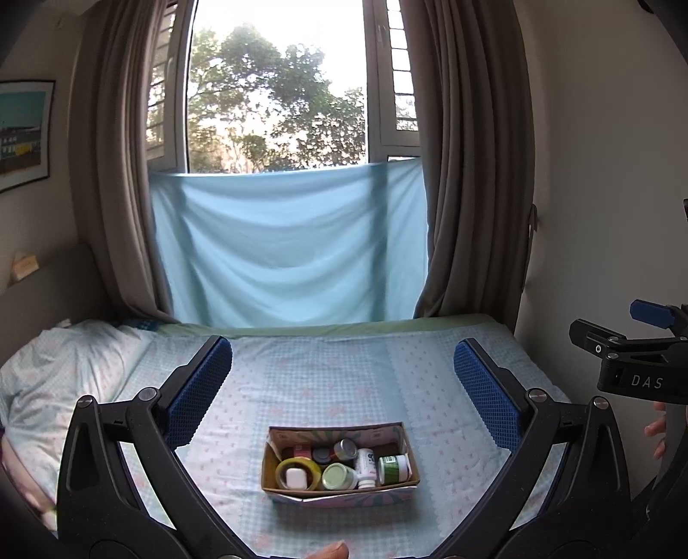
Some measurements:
Operator: From the camera, how far is the white bottle @ column 366, row 467? Answer in a sentence.
Robot: It's 46.0 centimetres away.
Operator: What's the as-the-crow-flies distance from the cardboard box @ column 404, row 439 to the small white case @ column 295, row 477? Answer in a sentence.
Robot: The distance is about 25.7 centimetres.
Operator: what's the real distance the spot at column 413, row 477 to the green-labelled bottle @ column 394, row 469
Tell me briefly.
Robot: Straight line: 5.1 centimetres.
Operator: how far away is the green-lidded jar @ column 338, row 476 from the camera in this shot
Tell me briefly.
Robot: 43.1 centimetres, roughly.
Operator: Which is nearer to us in this shot, the bed @ column 327, row 379 or the cardboard box @ column 404, row 439? Answer in a sentence.
Robot: The cardboard box is closer.
Operator: Give me the direct distance from the green-lidded jar @ column 338, row 476 to the bed @ column 327, row 379. Answer in a sentence.
Robot: It's about 36.8 centimetres.
